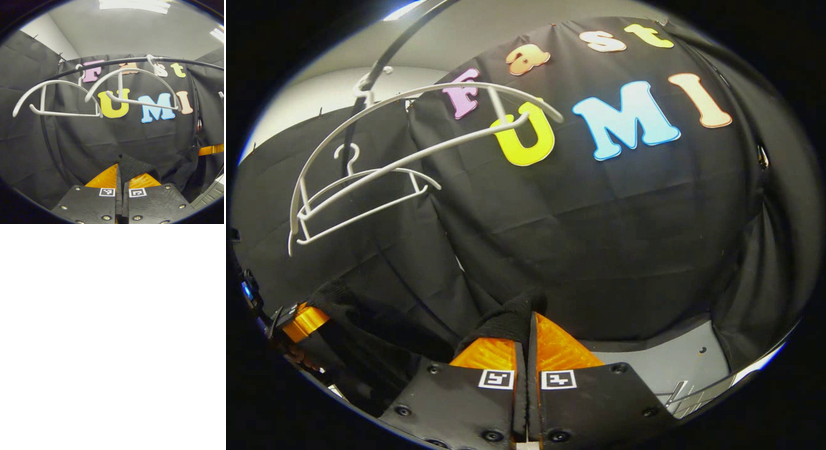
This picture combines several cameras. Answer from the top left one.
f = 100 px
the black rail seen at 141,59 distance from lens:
28.0cm
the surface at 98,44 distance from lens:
206.9cm
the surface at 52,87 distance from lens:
97.8cm
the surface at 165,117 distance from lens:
92.3cm
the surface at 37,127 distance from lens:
73.8cm
